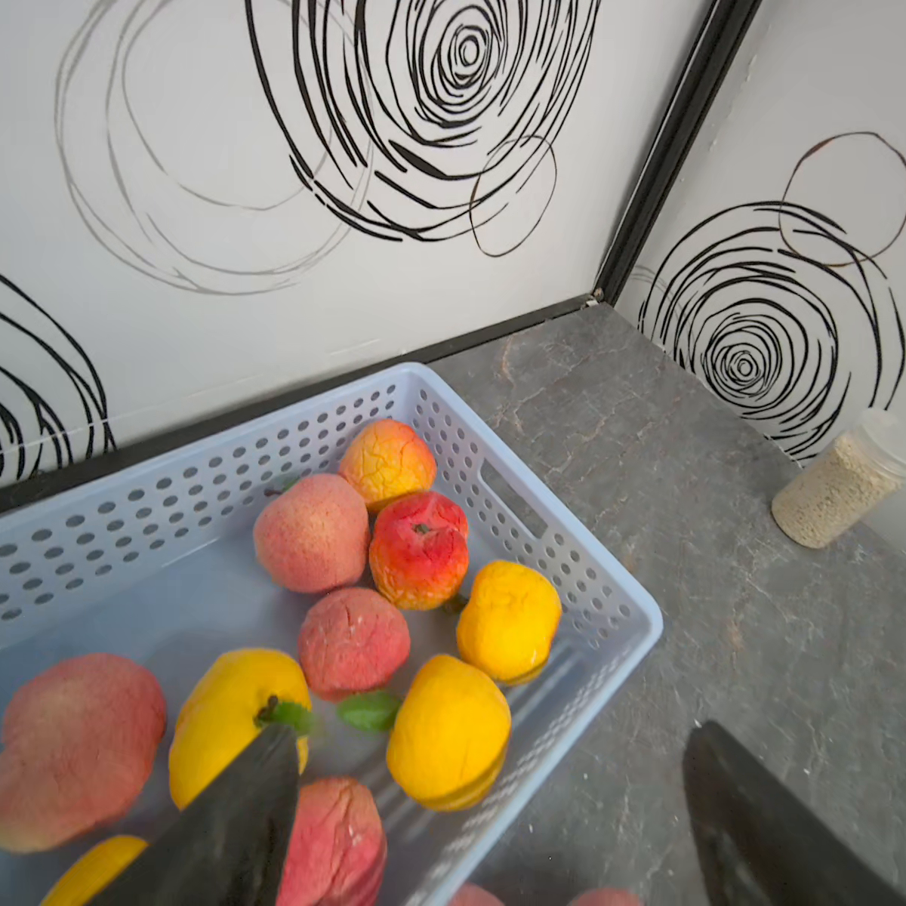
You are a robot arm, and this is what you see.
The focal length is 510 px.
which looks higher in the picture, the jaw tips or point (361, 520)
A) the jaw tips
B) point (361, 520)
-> B)
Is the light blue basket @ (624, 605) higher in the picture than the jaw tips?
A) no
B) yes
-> B)
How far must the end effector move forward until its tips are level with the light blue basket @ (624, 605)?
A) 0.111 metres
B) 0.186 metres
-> B)
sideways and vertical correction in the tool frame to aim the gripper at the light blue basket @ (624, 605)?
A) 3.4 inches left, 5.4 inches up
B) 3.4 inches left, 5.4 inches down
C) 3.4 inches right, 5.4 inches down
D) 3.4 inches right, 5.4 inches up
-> C)
